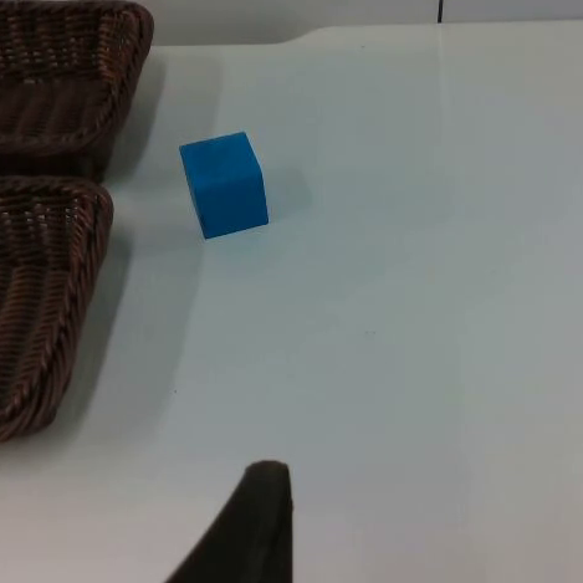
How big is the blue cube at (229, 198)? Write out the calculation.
Actual span ≈ 6.8 cm
Edge pixels: (215, 138), (238, 231)
Span in the image = √((238 - 215)² + (231 - 138)²) = 96 px
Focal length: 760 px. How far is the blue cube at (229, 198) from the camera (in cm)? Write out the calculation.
Depth = focal length · actual span / span in the image = 760 · 6.8 / 96 = 53.8 cm
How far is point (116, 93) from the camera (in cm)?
55.3
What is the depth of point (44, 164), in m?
0.53
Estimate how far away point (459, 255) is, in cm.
52.8
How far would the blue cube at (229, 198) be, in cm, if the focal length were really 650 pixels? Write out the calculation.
Depth = focal length · actual span / span in the image = 650 · 6.8 / 96 = 46.0 cm
